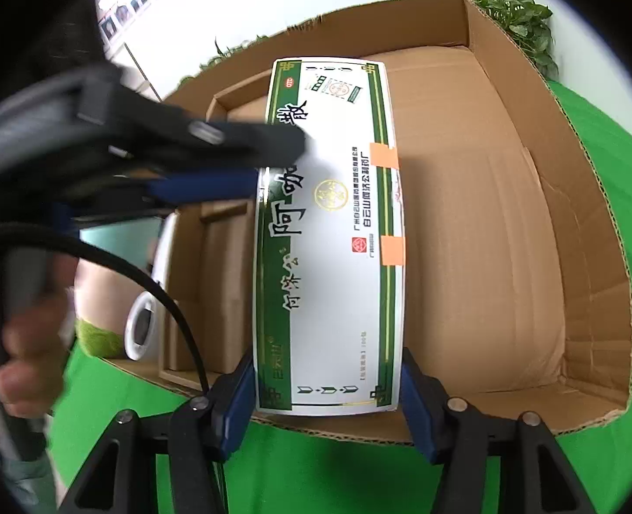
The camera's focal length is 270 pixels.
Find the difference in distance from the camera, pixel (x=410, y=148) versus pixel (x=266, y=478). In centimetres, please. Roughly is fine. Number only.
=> 5
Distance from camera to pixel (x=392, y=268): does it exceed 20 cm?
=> no
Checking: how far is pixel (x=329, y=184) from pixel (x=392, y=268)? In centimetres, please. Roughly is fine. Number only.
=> 5
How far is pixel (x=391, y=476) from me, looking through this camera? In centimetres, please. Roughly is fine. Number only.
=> 12
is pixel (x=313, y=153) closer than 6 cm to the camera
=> no
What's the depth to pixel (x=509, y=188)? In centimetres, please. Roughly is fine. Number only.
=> 15
